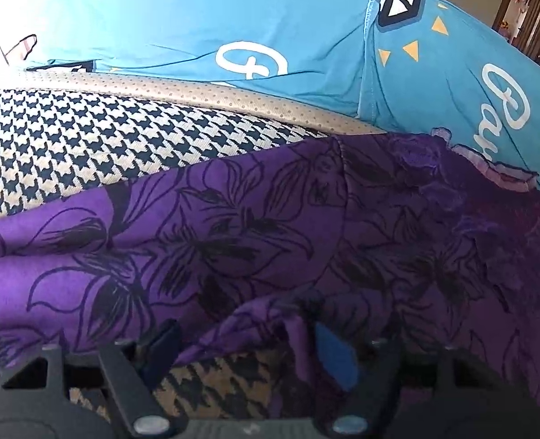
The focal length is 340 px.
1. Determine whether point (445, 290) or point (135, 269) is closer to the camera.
point (135, 269)
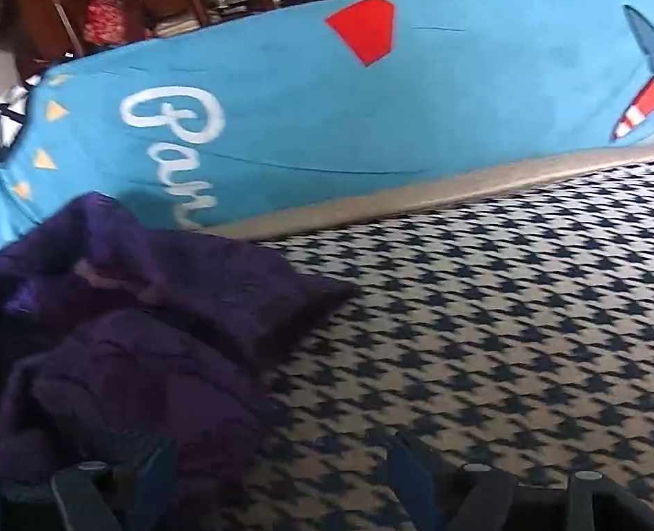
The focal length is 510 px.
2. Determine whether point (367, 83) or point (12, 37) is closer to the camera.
point (367, 83)
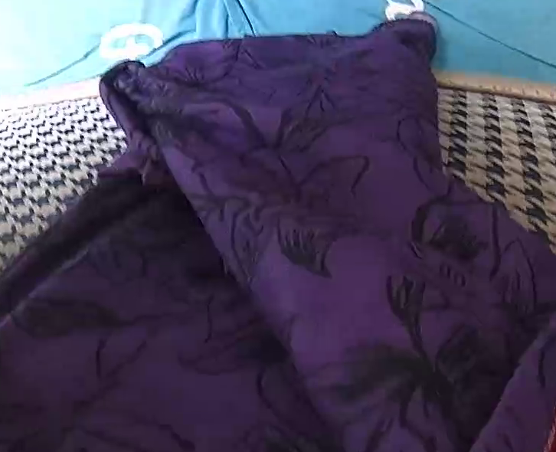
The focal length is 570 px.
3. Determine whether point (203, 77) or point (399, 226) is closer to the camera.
point (399, 226)
